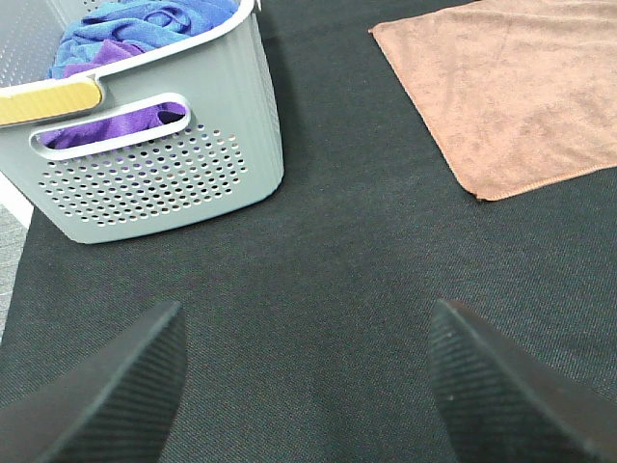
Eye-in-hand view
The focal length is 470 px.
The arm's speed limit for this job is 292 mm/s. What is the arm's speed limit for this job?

The arm's speed limit is 292 mm/s.

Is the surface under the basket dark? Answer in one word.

Yes

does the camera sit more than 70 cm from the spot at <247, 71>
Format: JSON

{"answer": false}

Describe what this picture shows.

A grey plastic basket holding blue and purple cloths sits on a dark fabric surface, with an orange-brown cloth lying flat to the right and blurry dark gripper fingers at the bottom.

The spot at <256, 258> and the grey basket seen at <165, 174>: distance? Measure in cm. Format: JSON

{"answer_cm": 10.9}

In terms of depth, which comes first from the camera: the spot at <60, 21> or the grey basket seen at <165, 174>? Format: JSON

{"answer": "grey basket seen at <165, 174>"}

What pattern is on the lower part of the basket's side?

It has rows of small round holes.

